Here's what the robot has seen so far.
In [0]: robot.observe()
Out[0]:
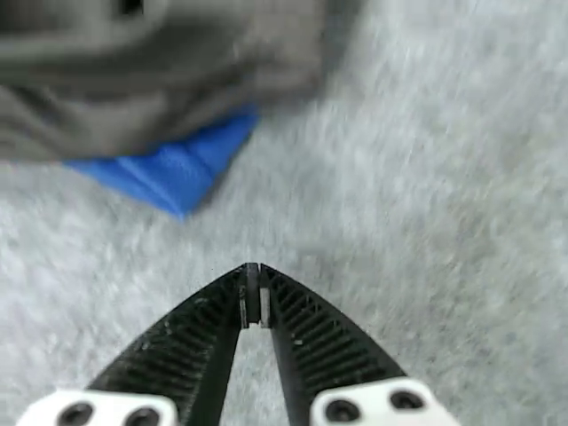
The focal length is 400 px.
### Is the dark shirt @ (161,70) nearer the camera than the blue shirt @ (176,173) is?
Yes

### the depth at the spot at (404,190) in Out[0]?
~5.9 inches

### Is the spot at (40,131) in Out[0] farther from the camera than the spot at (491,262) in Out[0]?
No

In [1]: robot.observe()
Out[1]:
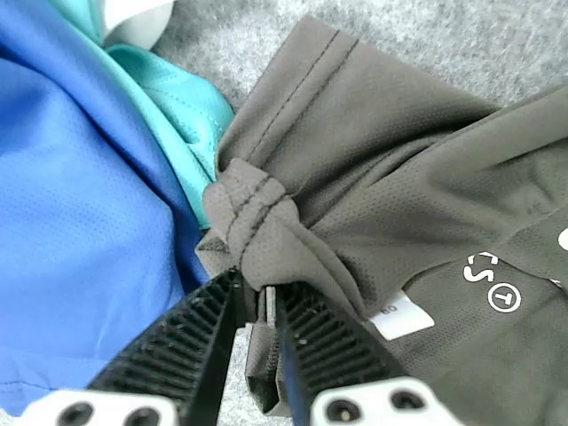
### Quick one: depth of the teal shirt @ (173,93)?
~5.1 inches

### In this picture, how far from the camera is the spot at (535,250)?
~5.8 inches

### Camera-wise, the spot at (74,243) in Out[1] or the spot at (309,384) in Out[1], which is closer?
The spot at (309,384) in Out[1]

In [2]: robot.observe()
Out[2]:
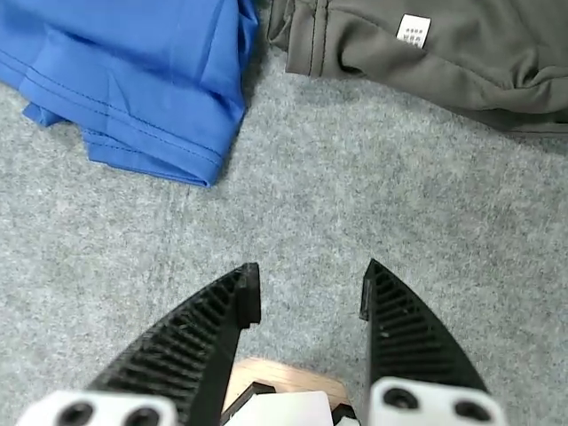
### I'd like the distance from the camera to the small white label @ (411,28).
~9.0 inches

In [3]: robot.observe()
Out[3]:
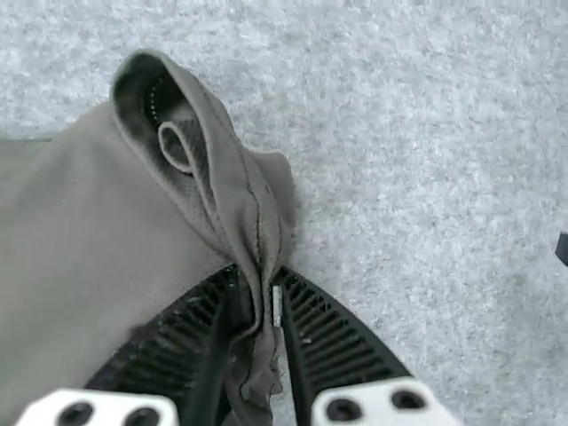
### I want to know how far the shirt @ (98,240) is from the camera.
~6.8 inches

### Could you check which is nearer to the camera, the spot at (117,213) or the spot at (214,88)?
The spot at (117,213)

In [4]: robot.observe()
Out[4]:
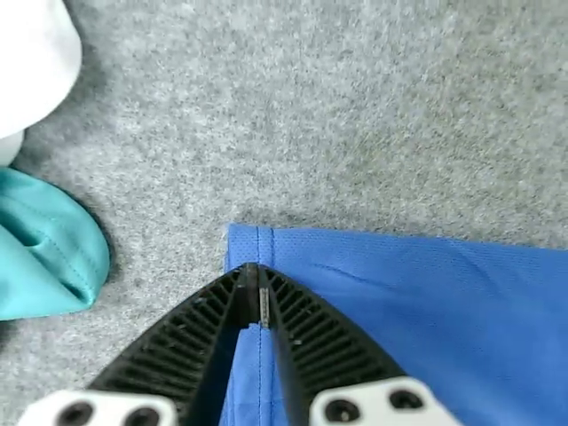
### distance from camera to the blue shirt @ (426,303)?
~6.4 inches

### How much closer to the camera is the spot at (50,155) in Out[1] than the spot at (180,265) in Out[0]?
1.5 inches

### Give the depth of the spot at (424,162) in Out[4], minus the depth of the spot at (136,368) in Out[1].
3.1 inches

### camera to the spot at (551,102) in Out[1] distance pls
~4.9 inches

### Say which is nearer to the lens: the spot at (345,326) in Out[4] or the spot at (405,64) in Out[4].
The spot at (345,326) in Out[4]

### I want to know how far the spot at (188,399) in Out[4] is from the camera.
~3.0 inches

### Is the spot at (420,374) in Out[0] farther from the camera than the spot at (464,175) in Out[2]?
No

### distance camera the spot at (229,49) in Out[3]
~8.8 inches

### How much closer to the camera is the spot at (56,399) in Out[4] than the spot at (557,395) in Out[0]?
3.1 inches

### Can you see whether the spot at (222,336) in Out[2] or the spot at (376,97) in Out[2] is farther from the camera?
The spot at (376,97) in Out[2]

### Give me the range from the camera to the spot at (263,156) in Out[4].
~6.4 inches

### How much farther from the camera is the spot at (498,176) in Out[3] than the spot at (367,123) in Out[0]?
4.6 inches

